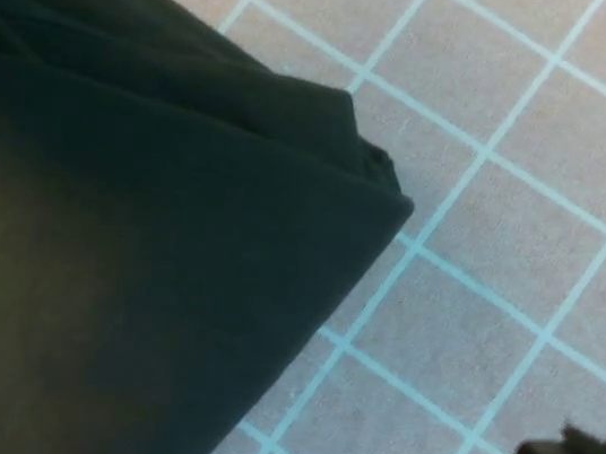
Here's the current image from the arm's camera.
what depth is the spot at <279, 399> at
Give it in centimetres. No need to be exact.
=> 32 centimetres
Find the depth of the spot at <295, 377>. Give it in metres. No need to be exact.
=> 0.32 metres
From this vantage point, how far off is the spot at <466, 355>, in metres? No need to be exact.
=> 0.33 metres
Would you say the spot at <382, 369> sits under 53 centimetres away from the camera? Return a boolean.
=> true
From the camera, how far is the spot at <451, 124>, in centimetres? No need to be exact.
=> 35 centimetres
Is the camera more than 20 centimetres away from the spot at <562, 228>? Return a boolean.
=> true
